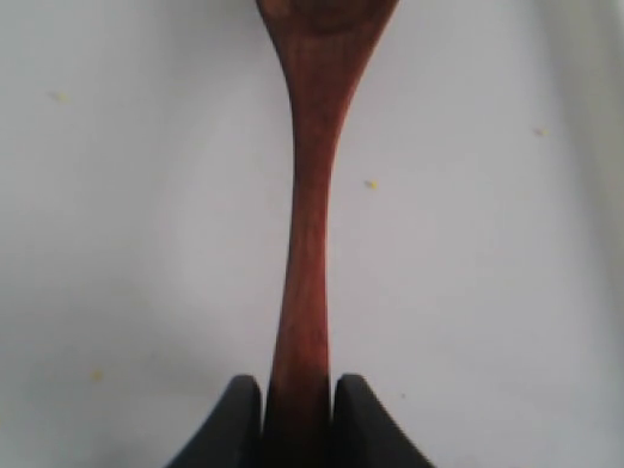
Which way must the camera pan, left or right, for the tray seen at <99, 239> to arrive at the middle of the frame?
left

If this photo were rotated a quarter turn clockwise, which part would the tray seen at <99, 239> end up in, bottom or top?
top

